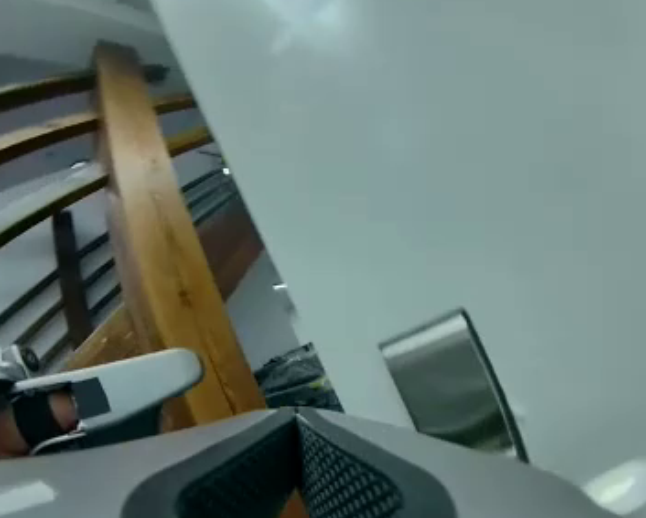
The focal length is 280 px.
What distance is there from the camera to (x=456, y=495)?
4.8 centimetres

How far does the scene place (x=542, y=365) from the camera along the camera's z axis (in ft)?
0.501

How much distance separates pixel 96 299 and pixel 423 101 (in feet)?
6.688

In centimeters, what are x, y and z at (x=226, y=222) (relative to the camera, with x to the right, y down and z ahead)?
(-32.5, -12.6, 89.5)

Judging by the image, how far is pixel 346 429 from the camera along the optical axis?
8.6 centimetres

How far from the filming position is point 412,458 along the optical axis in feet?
0.215

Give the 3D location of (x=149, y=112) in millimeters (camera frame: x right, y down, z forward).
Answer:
(-495, -431, 668)

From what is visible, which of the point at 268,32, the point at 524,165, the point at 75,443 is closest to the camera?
the point at 75,443

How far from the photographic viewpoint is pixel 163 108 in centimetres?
84.2

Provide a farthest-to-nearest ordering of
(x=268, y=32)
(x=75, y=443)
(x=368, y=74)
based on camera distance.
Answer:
(x=268, y=32) → (x=368, y=74) → (x=75, y=443)

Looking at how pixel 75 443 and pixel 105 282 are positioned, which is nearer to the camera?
pixel 75 443

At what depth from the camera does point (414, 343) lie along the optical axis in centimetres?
19.4

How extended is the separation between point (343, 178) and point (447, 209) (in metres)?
0.085

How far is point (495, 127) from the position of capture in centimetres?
16.3

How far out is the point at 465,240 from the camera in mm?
179

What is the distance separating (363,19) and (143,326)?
57.9 cm

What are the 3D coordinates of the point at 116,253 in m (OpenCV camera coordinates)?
(-0.465, -0.017, 0.532)

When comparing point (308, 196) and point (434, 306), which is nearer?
point (434, 306)

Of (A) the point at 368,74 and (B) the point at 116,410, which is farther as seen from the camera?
(A) the point at 368,74

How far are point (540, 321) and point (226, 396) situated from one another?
48.2 centimetres

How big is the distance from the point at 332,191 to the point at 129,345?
543mm

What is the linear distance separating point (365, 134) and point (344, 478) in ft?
0.715

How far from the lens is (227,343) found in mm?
507
